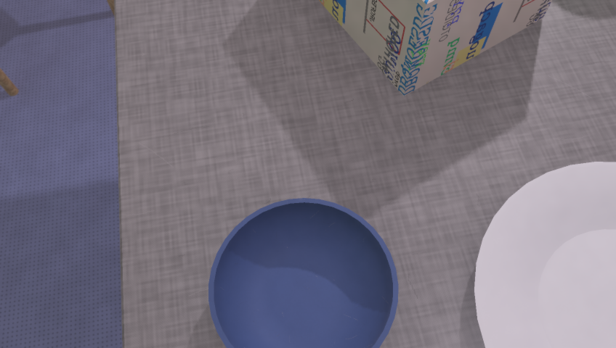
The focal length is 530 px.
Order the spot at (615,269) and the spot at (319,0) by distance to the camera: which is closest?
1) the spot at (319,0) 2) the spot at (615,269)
2
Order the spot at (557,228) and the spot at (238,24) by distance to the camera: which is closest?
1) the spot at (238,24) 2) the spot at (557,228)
2
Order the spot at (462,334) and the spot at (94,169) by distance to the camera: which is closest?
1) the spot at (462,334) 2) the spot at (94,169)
1
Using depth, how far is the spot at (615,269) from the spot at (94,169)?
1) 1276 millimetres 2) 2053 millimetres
1
